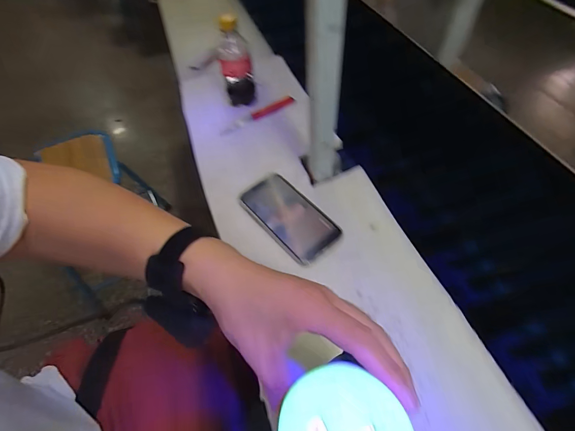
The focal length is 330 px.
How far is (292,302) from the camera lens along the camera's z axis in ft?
0.783

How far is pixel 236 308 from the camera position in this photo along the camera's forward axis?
0.247 meters

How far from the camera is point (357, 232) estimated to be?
474 mm

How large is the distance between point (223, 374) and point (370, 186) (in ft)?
1.348

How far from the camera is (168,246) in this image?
0.279 m

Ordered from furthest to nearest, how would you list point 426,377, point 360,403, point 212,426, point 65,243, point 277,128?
point 277,128, point 212,426, point 426,377, point 65,243, point 360,403

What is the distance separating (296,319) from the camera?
0.758 feet

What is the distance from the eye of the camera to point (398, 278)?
431mm

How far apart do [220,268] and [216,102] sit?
0.512 m

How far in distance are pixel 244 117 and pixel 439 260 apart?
0.443m

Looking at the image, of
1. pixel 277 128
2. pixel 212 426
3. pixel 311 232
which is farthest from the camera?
pixel 277 128

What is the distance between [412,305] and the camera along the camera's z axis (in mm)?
411

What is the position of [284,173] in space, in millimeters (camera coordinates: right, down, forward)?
(-5, -69, 548)

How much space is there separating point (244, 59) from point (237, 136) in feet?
0.450

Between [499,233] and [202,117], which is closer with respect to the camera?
[499,233]

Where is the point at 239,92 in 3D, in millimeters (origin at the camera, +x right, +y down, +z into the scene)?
(-94, -241, 646)

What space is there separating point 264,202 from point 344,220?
122mm

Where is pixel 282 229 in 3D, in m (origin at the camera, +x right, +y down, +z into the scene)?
(-0.008, 0.021, 0.480)

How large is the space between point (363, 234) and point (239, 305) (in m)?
0.269

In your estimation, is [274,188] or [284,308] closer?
[284,308]

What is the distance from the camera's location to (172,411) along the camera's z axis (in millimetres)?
535

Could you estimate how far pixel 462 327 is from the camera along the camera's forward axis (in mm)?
388

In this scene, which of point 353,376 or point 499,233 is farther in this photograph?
point 499,233
